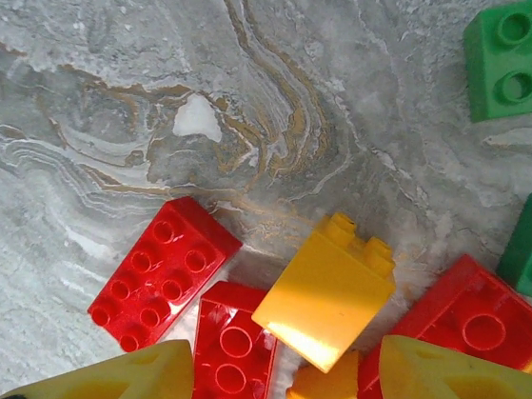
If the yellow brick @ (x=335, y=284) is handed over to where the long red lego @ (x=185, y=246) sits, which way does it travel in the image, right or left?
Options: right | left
left
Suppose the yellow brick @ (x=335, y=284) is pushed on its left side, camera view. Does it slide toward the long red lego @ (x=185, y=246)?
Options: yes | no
no
